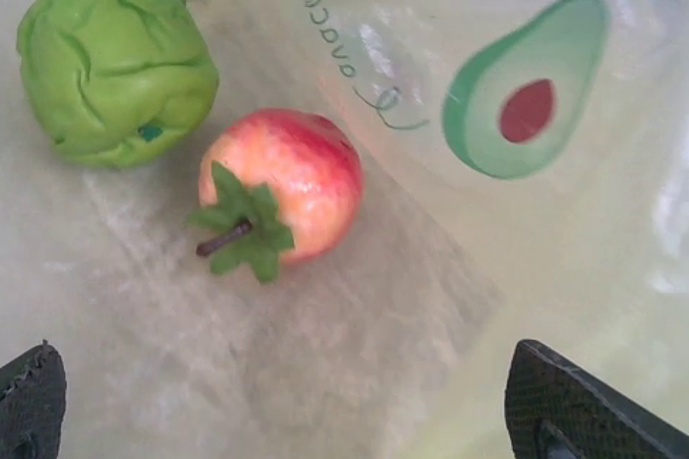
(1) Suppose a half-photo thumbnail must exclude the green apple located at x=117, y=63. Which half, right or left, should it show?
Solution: Right
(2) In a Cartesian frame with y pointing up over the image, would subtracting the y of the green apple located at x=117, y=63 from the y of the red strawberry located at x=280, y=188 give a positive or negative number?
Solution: Negative
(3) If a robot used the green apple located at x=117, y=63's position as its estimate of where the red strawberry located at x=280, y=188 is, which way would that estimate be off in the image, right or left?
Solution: Left
